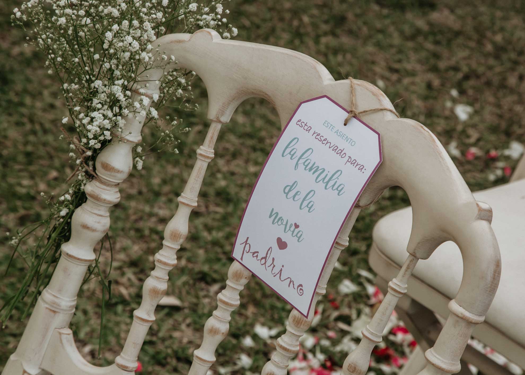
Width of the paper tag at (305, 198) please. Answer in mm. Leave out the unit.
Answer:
85
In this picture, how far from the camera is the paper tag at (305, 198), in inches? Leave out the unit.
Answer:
28.9
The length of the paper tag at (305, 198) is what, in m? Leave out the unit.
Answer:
0.174
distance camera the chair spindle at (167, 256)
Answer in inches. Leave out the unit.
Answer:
32.0
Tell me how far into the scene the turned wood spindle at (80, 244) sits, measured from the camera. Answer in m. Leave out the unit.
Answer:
0.840
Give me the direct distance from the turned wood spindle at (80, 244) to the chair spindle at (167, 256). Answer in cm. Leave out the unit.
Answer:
9.6
